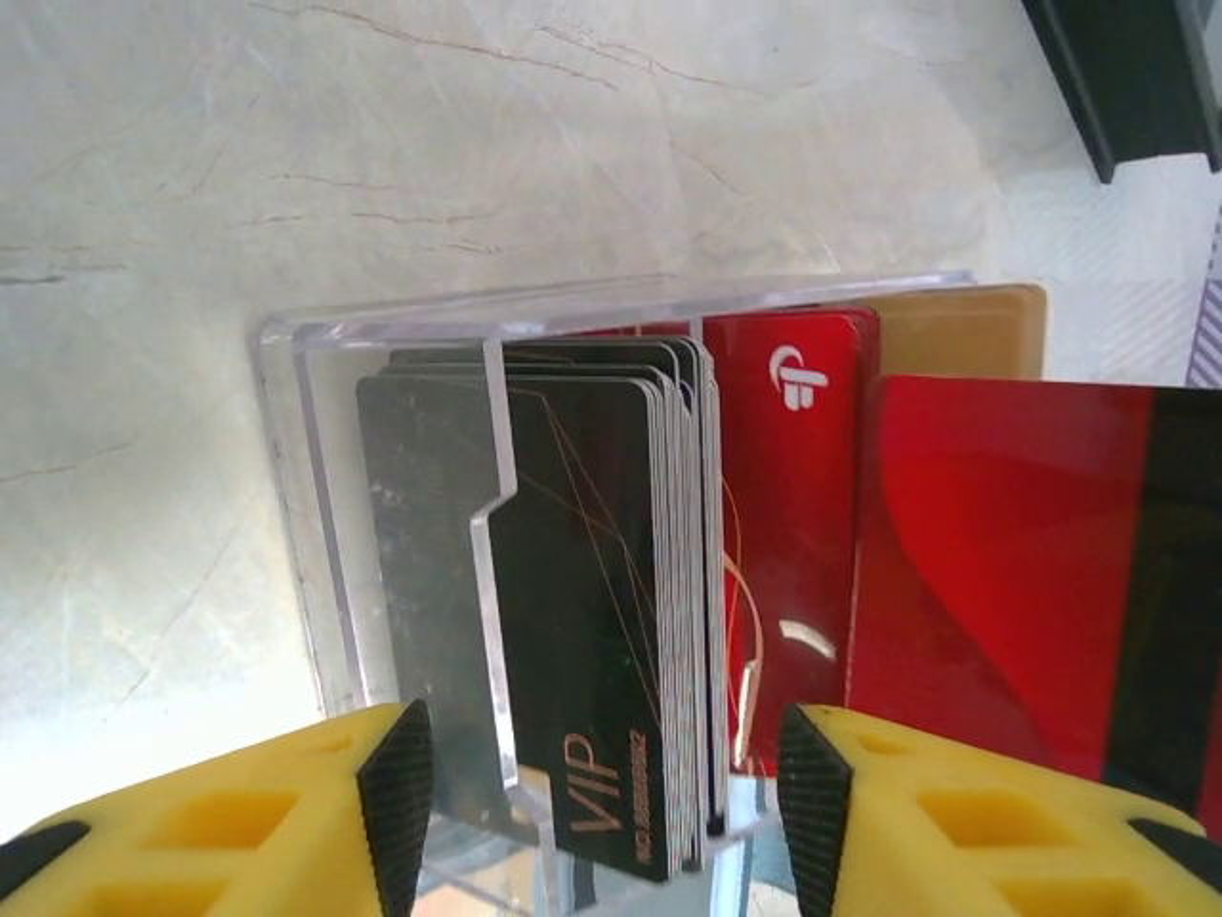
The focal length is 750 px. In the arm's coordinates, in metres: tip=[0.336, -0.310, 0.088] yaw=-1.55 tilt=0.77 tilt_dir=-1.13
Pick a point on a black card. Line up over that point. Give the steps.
Black card: pixel (583, 631)
Going straight down, the gripper lands at: (390, 616)
Offset right in the image ≈ 0.014 m
Offset up in the image ≈ 0.005 m
Image right, in the arm's axes = (cos(yaw), sin(yaw)) = (cos(-1.55), sin(-1.55)) = (0.021, -1.000)
Image up, in the arm's axes = (-sin(yaw), cos(yaw)) = (1.000, 0.021)
Move = offset right × image right + offset up × image up = 0.014 × (0.021, -1.000) + 0.005 × (1.000, 0.021) = (0.005, -0.014) m
Target = tip + move = (0.336, -0.310) + (0.005, -0.014) = (0.341, -0.324) m
Distance to move = √(0.005² + (-0.014)²) = 0.015 m
Already lined up (within 0.02 m)? 0.015 < 0.02, so yes
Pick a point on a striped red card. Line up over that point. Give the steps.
Striped red card: pixel (1012, 574)
Going straight down, the gripper lands at: (390, 616)
Offset right in the image ≈ 0.060 m
Offset up in the image ≈ 0.015 m
Image right, in the arm's axes = (cos(yaw), sin(yaw)) = (cos(-1.55), sin(-1.55)) = (0.021, -1.000)
Image up, in the arm's axes = (-sin(yaw), cos(yaw)) = (1.000, 0.021)
Move = offset right × image right + offset up × image up = 0.060 × (0.021, -1.000) + 0.015 × (1.000, 0.021) = (0.016, -0.060) m
Target = tip + move = (0.336, -0.310) + (0.016, -0.060) = (0.352, -0.370) m
Distance to move = √(0.016² + (-0.060)²) = 0.062 m
Already lined up (within 0.02 m)? 0.062 ≥ 0.02, so no
